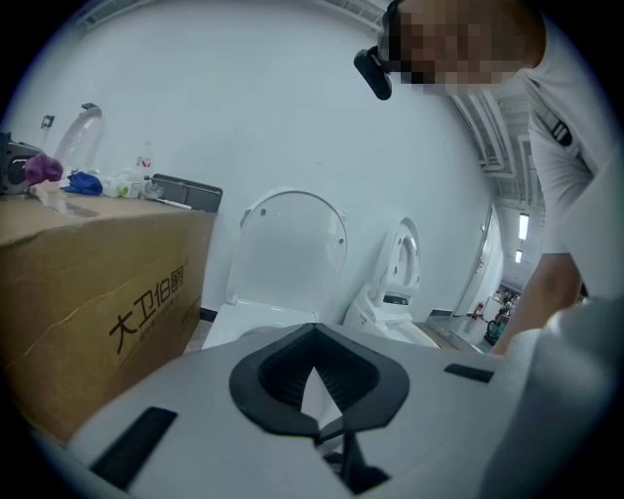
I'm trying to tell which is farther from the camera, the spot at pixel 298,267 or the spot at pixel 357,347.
The spot at pixel 298,267
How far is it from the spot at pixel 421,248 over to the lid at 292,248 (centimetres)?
111.4 cm
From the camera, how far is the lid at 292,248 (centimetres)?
45.5 cm
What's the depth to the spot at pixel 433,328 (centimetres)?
124.0 cm
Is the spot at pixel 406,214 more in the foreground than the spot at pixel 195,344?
No
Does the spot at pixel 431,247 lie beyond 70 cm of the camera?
Yes
